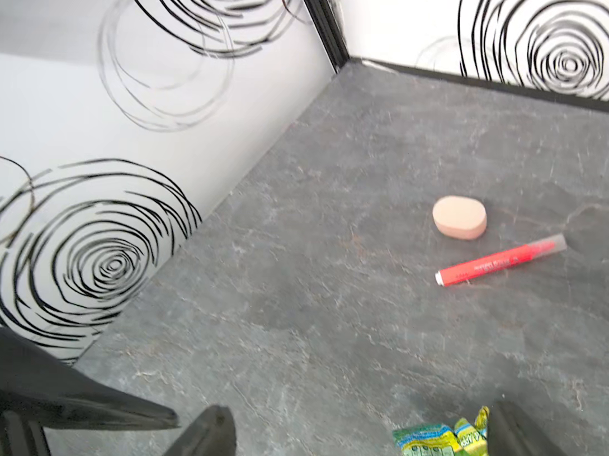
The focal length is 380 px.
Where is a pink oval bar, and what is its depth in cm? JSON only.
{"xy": [458, 217], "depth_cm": 42.0}
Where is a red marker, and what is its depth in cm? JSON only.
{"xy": [497, 265], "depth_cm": 38.9}
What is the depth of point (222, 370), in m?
0.44
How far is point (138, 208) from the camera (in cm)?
60.0
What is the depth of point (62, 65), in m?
0.48
